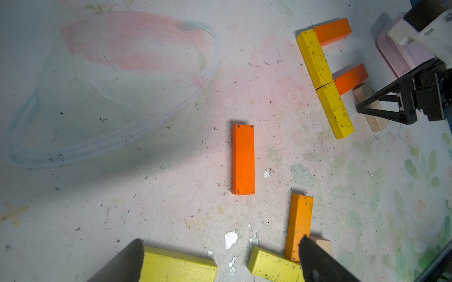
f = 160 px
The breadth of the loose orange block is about 31 mm.
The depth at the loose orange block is 211 mm.
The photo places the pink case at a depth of 310 mm.
